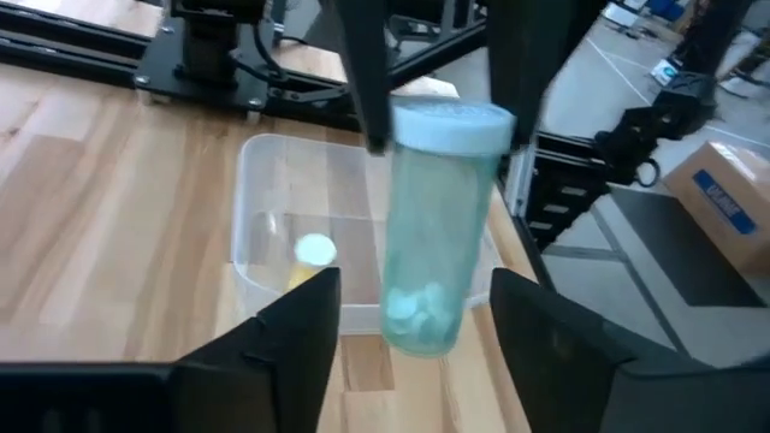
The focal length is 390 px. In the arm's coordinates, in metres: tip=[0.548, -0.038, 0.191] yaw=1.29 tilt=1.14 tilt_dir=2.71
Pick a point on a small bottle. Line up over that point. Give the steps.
Small bottle: at (314, 247)
Spot straight below the gripper: below the picture
Gap right in the picture ≈ -0.022 m
Gap up in the picture ≈ 0.108 m
Picture right, in the arm's axes = (cos(yaw), sin(yaw)) = (cos(1.29), sin(1.29)) = (0.277, 0.961)
Picture up, in the arm's axes = (-sin(yaw), cos(yaw)) = (-0.961, 0.277)
Move = gap right × picture right + gap up × picture up = -0.022 × (0.277, 0.961) + 0.108 × (-0.961, 0.277) = (-0.110, 0.009) m
Goal = tip + move = (0.548, -0.038) + (-0.110, 0.009) = (0.438, -0.029) m
Length of the move = √((-0.110)² + 0.009²) = 0.110 m
Lined up before moving (within 0.02 m)? 0.110 ≥ 0.02, so no
